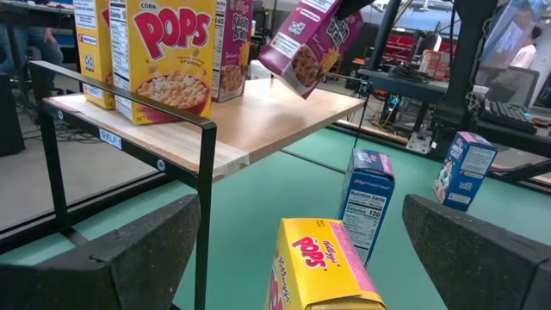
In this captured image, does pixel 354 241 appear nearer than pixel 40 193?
Yes

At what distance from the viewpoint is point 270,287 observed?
197mm

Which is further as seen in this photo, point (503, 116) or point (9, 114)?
point (9, 114)

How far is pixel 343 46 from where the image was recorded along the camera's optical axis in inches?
13.30

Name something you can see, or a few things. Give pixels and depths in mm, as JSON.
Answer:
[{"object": "shelf", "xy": [284, 116], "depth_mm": 317}]

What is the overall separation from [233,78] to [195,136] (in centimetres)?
14.5

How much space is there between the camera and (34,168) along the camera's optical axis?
6.811 ft

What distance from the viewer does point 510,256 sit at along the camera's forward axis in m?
0.063

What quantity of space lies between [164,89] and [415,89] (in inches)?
42.75

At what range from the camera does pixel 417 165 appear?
656 mm

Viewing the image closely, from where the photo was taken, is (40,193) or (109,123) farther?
(40,193)

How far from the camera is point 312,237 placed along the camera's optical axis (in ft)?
0.550

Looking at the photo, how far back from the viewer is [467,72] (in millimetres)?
571

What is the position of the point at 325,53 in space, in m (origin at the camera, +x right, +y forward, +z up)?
(0.055, 0.321, 0.121)

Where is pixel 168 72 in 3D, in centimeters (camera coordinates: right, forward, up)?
(-8.8, 22.3, 6.9)

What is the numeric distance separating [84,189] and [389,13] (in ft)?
6.862

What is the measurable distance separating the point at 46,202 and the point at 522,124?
7.792ft

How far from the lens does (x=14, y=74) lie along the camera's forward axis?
2.811 m
